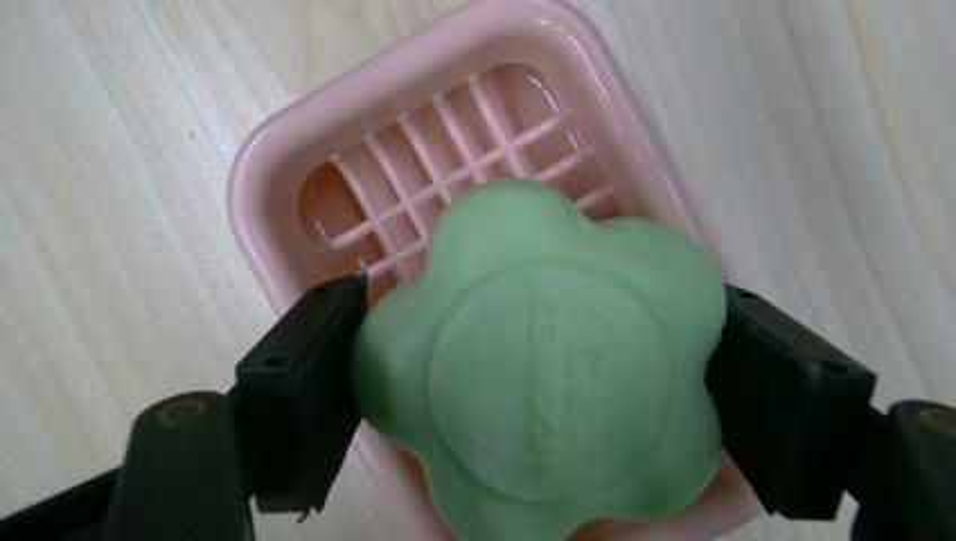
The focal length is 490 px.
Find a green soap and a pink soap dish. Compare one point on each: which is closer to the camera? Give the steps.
Green soap: pixel (533, 355), depth ≈ 6.7 cm
Pink soap dish: pixel (492, 100), depth ≈ 11.7 cm
Comparison: 6.7 < 11.7
Closer to the camera: green soap
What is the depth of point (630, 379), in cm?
6.8
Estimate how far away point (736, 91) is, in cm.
12.4
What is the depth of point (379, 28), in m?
0.126
